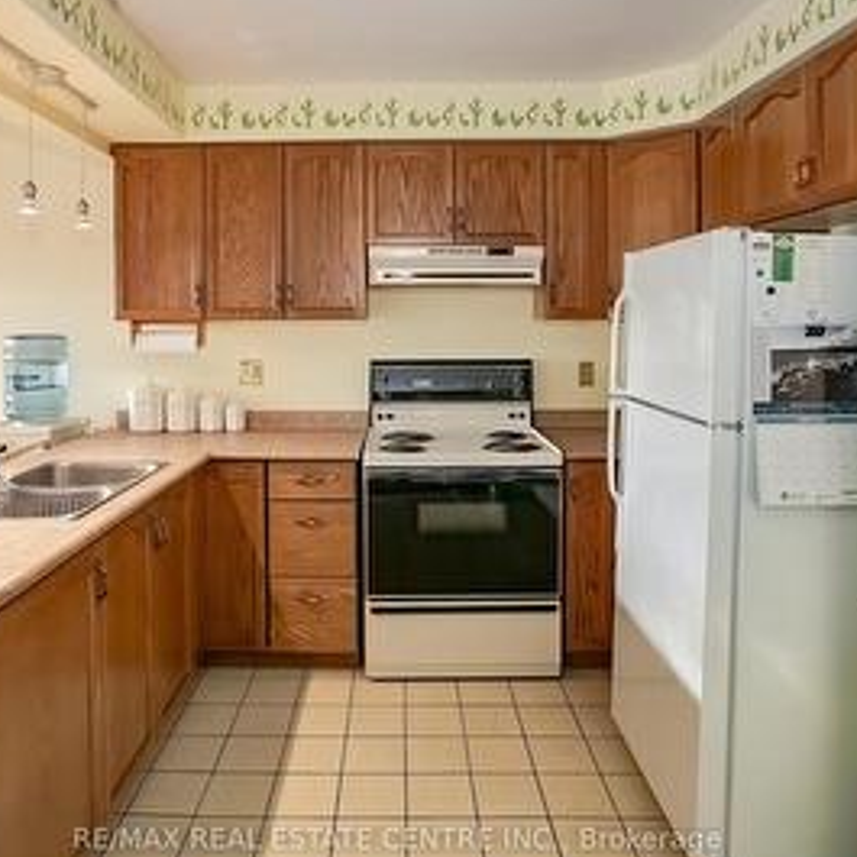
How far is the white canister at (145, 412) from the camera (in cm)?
375.2
